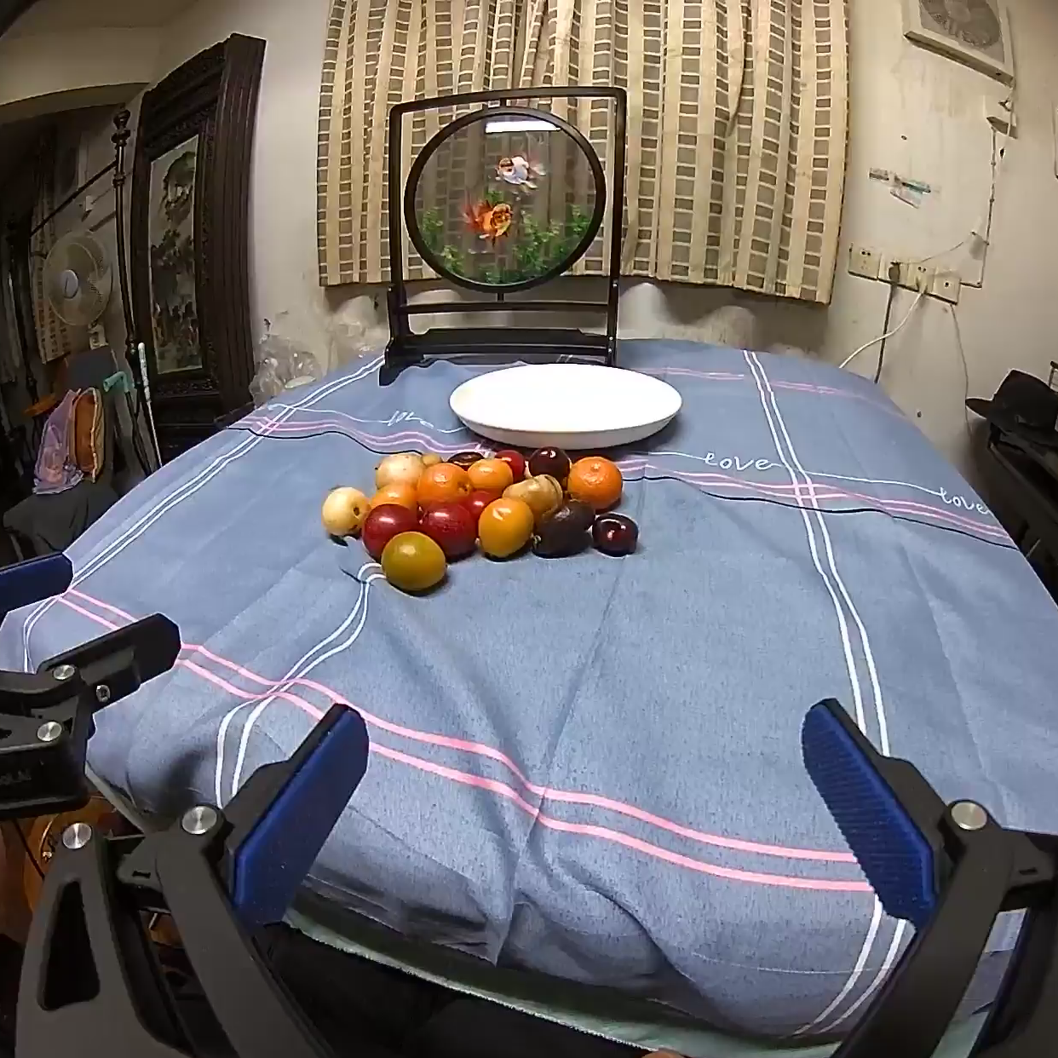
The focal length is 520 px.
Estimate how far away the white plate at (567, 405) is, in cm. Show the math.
Actual size ≈ 25.5 cm
Edges: (451, 406), (681, 406)
Size in the image = 681 − 451 = 230 px
Depth = focal length × actual size / size in the image = 520 × 25.5 / 230 = 57.7 cm
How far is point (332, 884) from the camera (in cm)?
18.1
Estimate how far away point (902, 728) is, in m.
0.231
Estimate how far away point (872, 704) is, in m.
0.244
